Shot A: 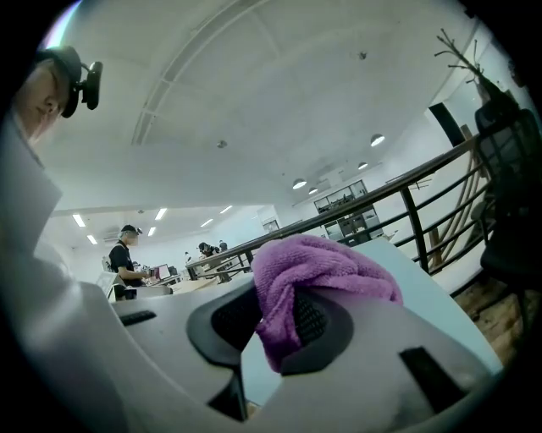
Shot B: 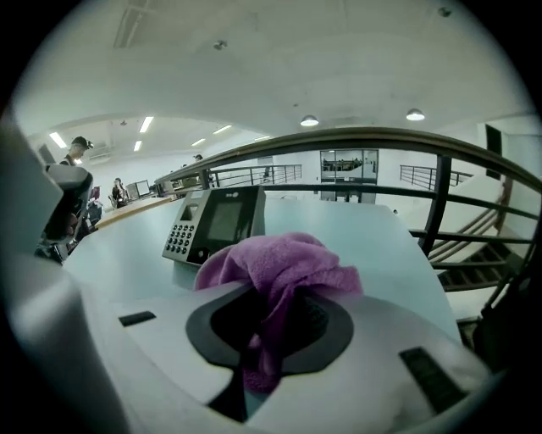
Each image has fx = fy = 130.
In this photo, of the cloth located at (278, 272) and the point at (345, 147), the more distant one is the point at (345, 147).
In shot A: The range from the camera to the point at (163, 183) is 7 feet.
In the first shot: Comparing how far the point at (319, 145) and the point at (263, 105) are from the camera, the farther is the point at (319, 145).
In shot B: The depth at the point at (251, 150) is 2 feet.
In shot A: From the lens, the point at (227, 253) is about 5 feet away.
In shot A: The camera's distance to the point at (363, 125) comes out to 10 feet.
